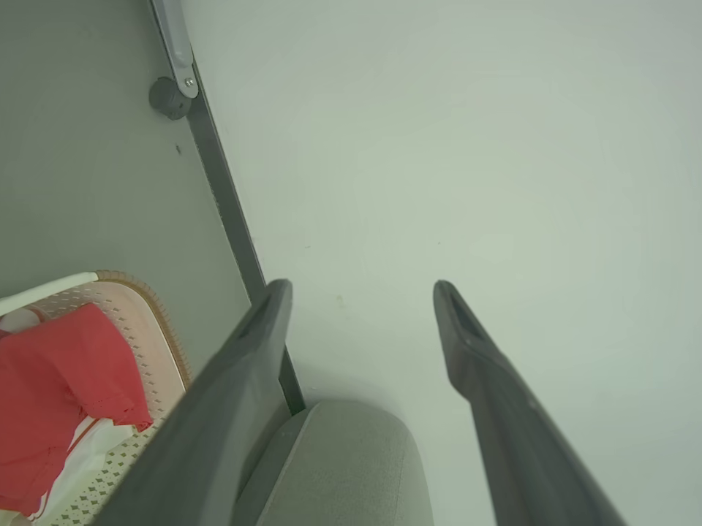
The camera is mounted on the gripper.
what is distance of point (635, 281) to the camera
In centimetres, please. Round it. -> It's 55 cm away.
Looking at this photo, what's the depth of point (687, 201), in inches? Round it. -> I'd estimate 19 in.
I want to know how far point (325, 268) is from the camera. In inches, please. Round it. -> It's 26 in away.
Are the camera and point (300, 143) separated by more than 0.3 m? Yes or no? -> Yes.
